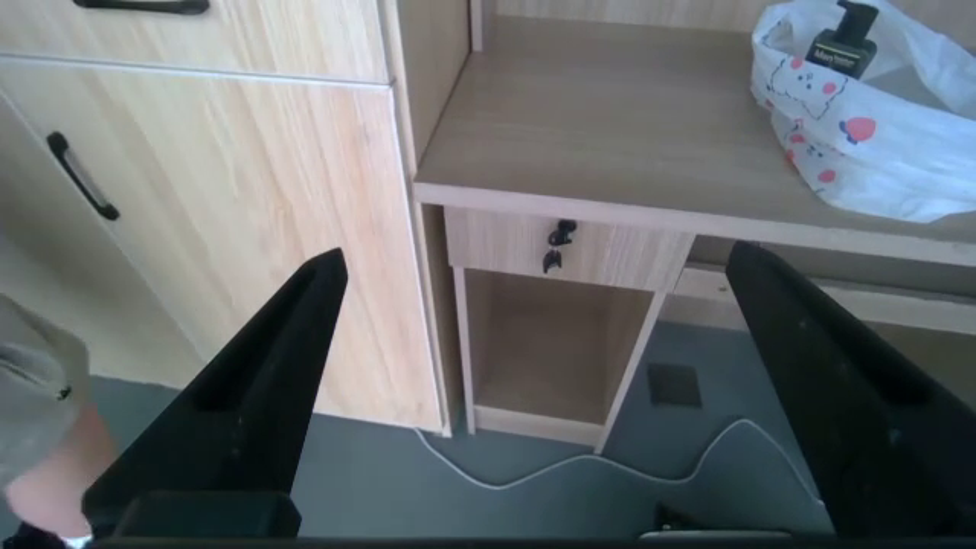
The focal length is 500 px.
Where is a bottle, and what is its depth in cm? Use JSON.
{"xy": [842, 52], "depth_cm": 56.4}
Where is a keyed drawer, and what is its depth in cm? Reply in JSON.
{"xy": [618, 256], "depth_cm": 60.0}
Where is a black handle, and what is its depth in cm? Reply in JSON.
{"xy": [58, 147], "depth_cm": 56.5}
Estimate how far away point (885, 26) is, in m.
0.599
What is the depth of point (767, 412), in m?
1.094
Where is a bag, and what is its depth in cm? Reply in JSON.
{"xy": [879, 145], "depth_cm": 48.4}
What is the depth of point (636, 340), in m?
0.742
